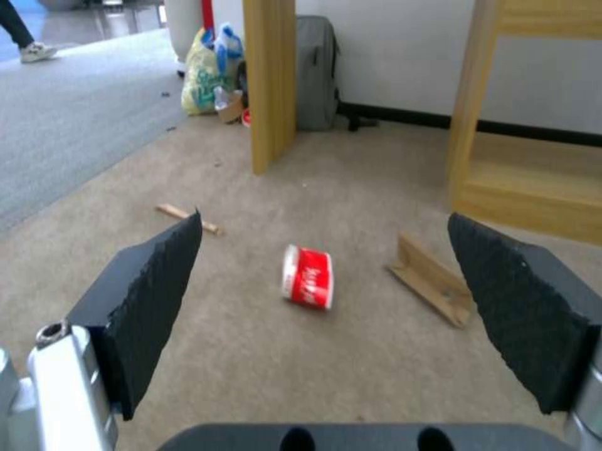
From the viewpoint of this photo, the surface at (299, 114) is 1.39 meters away.
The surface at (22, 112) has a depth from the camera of 1.61 meters.
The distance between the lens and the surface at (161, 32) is 3.73 meters.
